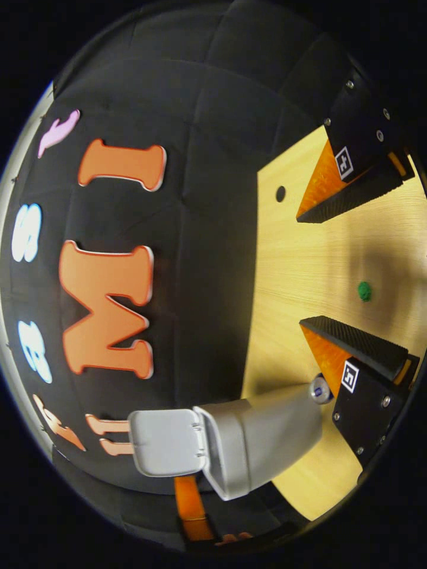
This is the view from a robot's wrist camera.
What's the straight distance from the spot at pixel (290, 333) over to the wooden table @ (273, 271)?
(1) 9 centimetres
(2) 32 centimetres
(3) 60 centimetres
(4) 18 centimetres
(4)
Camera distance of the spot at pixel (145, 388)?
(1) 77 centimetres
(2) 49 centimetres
(2)
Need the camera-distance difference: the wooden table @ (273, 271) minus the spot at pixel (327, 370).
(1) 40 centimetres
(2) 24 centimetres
(1)
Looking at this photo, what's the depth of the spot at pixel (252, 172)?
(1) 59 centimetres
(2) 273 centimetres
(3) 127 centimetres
(1)
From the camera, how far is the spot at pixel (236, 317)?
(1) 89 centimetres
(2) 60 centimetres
(2)
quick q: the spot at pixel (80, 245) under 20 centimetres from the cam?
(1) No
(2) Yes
(1)
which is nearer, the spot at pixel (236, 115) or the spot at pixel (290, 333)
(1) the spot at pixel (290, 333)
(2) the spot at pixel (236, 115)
(1)
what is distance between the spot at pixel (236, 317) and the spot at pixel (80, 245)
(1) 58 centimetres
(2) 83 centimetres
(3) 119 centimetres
(1)
